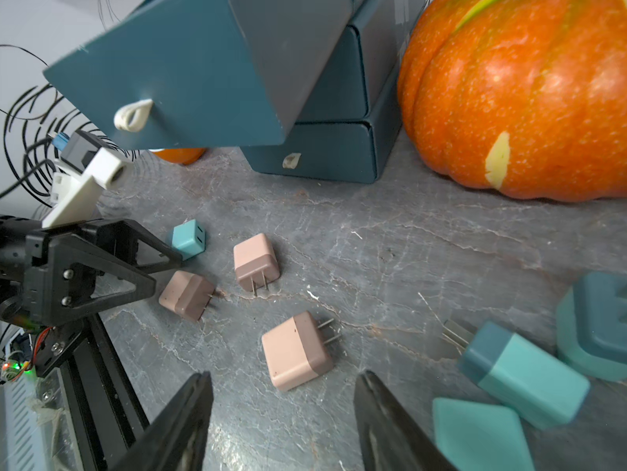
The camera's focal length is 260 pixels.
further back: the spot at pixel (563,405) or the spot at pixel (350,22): the spot at pixel (350,22)
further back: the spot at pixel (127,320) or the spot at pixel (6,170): the spot at pixel (6,170)
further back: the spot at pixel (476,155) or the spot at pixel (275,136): the spot at pixel (476,155)
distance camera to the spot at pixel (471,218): 0.25 m
